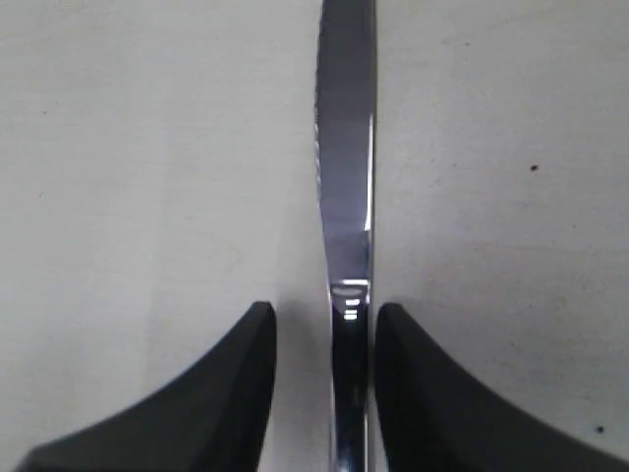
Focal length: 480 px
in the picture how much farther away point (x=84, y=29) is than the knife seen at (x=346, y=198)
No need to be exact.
31 millimetres
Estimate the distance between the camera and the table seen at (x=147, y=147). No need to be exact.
155 millimetres
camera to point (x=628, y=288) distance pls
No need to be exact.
116 millimetres
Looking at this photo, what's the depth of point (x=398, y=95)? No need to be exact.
136 millimetres
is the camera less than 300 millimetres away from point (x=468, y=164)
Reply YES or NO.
YES
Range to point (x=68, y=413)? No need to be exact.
153 millimetres
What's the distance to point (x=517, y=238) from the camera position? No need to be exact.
123 millimetres
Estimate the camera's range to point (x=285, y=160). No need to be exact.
142 millimetres
